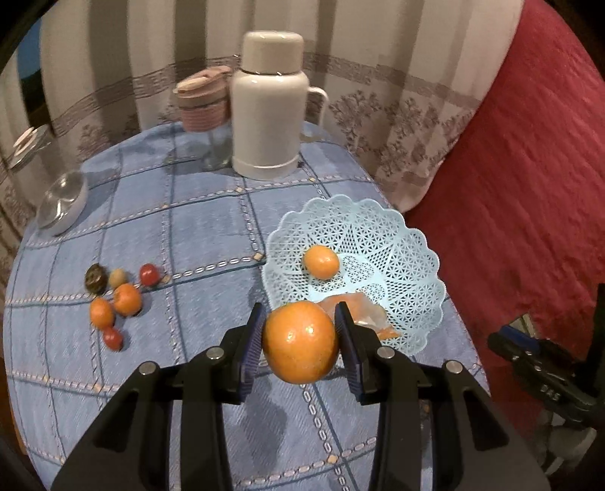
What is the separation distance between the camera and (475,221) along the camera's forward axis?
77.2 cm

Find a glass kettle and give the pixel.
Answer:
(62, 204)

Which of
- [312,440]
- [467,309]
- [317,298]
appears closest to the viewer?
[312,440]

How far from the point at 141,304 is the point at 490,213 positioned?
1088 millimetres

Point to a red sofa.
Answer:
(529, 170)

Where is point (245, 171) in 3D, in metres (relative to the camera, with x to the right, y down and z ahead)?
(-0.094, -0.133, 0.377)

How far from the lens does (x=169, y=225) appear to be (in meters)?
0.303

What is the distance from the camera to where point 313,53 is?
0.419 metres

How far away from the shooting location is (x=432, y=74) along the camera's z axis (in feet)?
1.514

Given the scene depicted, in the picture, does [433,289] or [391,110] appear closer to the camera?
[433,289]

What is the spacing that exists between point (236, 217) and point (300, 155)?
20.7 cm

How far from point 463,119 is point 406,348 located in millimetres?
934

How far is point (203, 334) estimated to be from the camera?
0.764 ft

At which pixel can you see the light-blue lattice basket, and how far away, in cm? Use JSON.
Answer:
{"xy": [412, 242], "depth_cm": 29.1}

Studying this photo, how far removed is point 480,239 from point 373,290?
0.808 meters

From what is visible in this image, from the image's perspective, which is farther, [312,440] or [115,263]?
[115,263]

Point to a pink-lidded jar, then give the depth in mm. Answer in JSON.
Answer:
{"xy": [206, 113], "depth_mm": 281}

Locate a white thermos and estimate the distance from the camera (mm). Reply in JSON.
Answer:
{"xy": [267, 106], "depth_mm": 279}

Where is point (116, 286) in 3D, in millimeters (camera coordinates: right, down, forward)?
(-239, 49, 231)

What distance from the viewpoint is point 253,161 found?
1.180 feet

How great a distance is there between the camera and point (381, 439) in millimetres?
43

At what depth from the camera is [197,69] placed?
35.8 cm
